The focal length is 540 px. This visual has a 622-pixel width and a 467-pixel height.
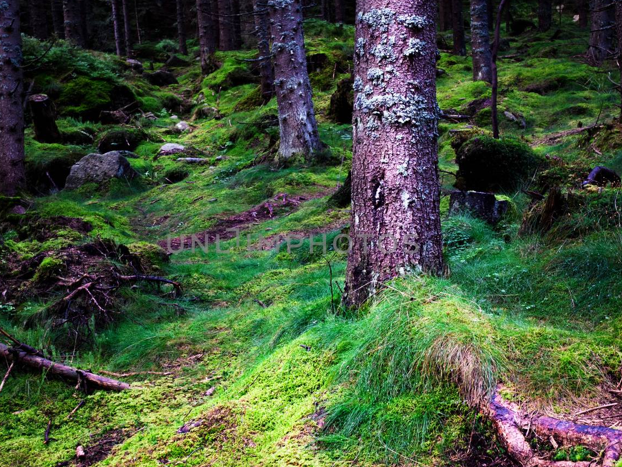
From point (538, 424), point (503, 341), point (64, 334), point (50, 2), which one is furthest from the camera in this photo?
point (50, 2)

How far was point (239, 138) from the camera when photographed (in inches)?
538

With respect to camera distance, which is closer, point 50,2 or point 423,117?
point 423,117

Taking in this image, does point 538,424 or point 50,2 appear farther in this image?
point 50,2

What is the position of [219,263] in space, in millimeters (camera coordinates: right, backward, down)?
(-1194, -6940, 385)

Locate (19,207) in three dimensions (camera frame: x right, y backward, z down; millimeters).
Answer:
(-4357, -7911, -392)

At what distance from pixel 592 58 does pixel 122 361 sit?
690 inches

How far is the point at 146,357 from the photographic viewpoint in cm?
450

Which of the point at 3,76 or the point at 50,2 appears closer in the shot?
the point at 3,76

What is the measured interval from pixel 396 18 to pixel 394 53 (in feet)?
0.74

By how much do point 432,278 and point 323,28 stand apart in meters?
19.6

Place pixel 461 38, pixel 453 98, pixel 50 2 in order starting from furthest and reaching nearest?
pixel 50 2 → pixel 461 38 → pixel 453 98

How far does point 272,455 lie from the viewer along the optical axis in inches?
111

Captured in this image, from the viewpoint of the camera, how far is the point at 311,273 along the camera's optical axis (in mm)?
5905

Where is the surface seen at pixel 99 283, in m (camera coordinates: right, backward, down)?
(-2.06, -5.17, 0.49)

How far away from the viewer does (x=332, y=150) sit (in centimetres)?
1092

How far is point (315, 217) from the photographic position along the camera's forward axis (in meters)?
7.79

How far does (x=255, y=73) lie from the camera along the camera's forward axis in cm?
1932

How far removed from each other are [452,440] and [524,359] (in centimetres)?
60

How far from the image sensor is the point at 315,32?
21134 millimetres

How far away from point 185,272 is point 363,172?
11.3 ft

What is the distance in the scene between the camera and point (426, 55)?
3721 mm

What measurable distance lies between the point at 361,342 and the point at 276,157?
8.22m
